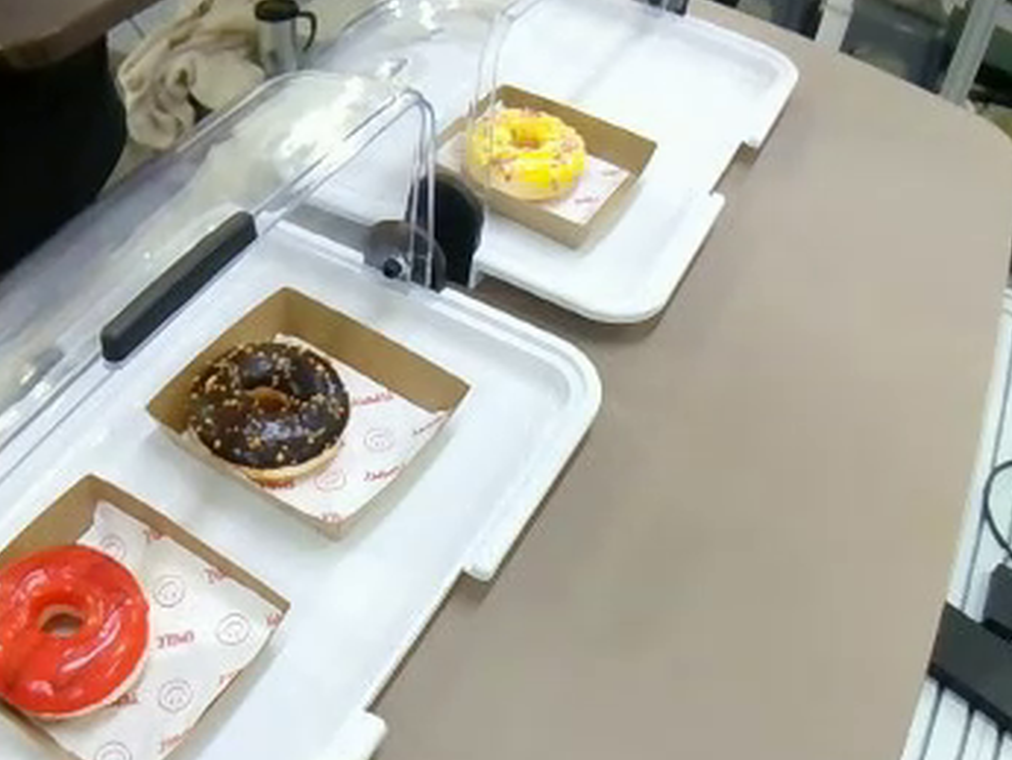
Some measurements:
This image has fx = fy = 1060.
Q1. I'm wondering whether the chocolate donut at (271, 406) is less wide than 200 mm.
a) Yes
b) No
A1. a) Yes

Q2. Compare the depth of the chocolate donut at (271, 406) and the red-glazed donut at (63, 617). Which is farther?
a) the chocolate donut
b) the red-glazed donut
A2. a) the chocolate donut

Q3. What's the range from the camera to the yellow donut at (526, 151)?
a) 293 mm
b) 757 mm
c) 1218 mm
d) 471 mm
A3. b) 757 mm

